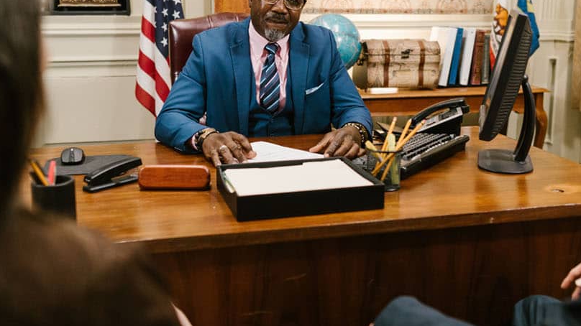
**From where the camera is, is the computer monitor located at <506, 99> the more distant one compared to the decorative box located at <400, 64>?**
No

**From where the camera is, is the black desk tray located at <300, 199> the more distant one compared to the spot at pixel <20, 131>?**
Yes

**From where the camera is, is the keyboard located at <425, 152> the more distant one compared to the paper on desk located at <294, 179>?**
Yes

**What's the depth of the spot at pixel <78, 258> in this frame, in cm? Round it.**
About 89 cm

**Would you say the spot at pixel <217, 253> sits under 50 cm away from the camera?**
No

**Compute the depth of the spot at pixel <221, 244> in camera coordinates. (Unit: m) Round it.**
About 1.25 m

